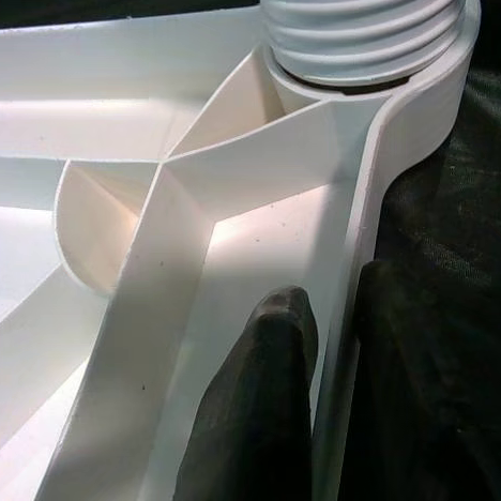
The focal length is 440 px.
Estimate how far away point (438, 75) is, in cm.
10.7
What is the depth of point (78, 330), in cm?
13.7
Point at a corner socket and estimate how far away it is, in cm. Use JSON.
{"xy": [365, 35], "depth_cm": 9.9}
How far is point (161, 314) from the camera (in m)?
0.13
